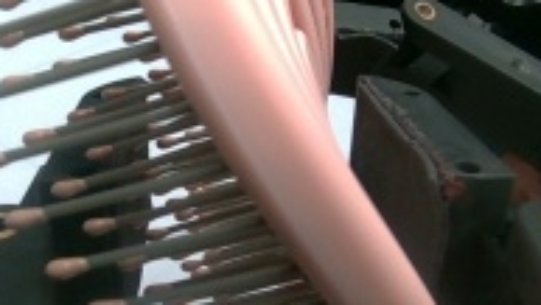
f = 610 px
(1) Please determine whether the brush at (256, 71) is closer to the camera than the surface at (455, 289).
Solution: yes
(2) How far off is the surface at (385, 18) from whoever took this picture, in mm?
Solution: 140 millimeters
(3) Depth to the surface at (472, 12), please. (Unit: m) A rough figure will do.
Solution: 0.15 meters
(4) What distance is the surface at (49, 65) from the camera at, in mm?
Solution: 403 millimeters
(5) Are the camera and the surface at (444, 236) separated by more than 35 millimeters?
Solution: yes
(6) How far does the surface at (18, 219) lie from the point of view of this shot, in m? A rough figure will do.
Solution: 0.08 meters
